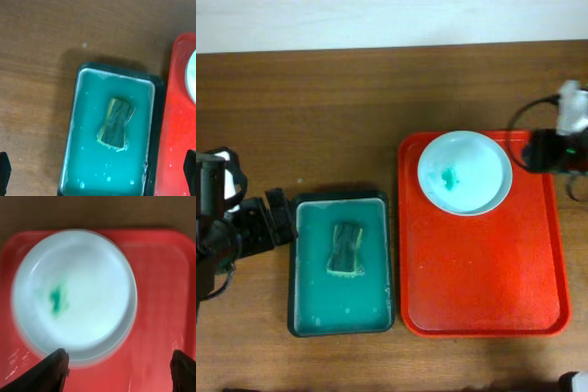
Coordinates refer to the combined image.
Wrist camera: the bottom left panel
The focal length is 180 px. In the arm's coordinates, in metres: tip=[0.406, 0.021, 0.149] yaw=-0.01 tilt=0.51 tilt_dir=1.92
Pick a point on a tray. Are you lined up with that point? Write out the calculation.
Tray: at (164, 277)
Going straight down, the gripper lands at: (139, 323)
Offset right in the picture ~ 0.033 m
Offset up in the picture ~ 0.063 m
Picture right, in the arm's axes = (cos(yaw), sin(yaw)) = (cos(-0.01), sin(-0.01)) = (1.000, -0.010)
Picture up, in the arm's axes = (-sin(yaw), cos(yaw)) = (0.010, 1.000)
Move = offset right * picture right + offset up * picture up = 0.033 * (1.000, -0.010) + 0.063 * (0.010, 1.000) = (0.034, 0.063) m
Target = tip + move = (0.406, 0.021) + (0.034, 0.063) = (0.440, 0.084) m
Length of the move = sqrt(0.034**2 + 0.063**2) = 0.072 m
Lined up (within 0.02 m)? 0.072 >= 0.02, so no
